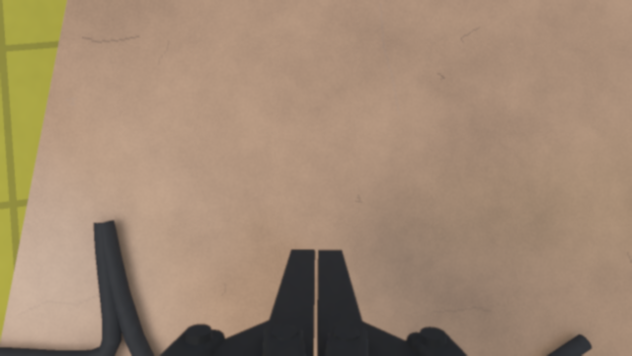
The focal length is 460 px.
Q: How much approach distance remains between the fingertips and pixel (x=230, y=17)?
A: 2.7in
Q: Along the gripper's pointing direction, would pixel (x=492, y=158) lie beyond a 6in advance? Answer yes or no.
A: no
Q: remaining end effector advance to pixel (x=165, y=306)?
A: 1.3in
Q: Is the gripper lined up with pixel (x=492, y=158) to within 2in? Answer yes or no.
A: no
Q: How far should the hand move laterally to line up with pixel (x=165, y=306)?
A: left 2.2in
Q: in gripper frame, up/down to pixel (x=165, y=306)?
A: down 0.9in
